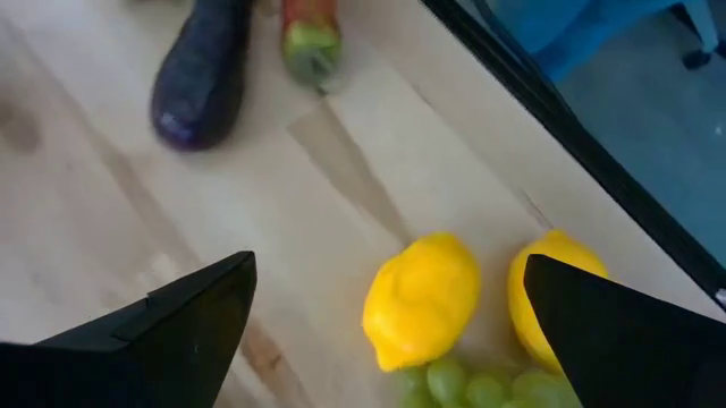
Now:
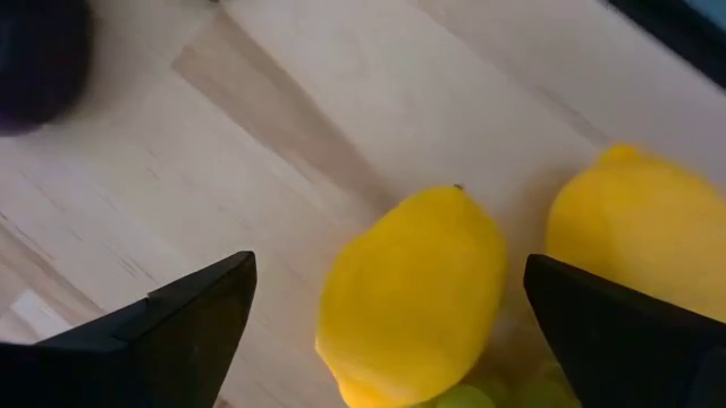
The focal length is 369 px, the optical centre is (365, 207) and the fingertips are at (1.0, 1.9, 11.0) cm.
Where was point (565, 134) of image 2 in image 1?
[525, 216]
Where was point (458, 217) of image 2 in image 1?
[456, 252]
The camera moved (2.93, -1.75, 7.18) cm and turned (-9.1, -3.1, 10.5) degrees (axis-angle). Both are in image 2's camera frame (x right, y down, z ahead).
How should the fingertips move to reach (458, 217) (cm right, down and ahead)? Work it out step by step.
Match in image 1: (456, 252)
Lens distortion: small
Corrected for the turn = (456, 252) rotated by (9.1, 3.1, -10.5) degrees = (479, 174)
Disparity in y = 174 - 217 = -43 px
Pixels from centre = 174 - 207 = -33 px
Depth = (focal length * move down - pixels from centre * move ahead) / disparity = (369 * (-1.75) - (-33) * 7.18) / (-43) = (-645.75 - (-236.94)) / (-43) = -408.81 / (-43) = 9.5 cm
Right of the camera = (x - centre x) * depth / focal length = (458 - 365) * 9.5 / 369 = 2.4 cm
Down from the camera = (y - centre y) * depth / focal length = (217 - 207) * 9.5 / 369 = 0.3 cm
Offset = (right, down, depth) - fingertips = (2.4, 0.3, 9.5) - (1.0, 1.9, 11.0) = (1.4, -1.6, -1.5) cm
Is that point where the fingertips would close? no
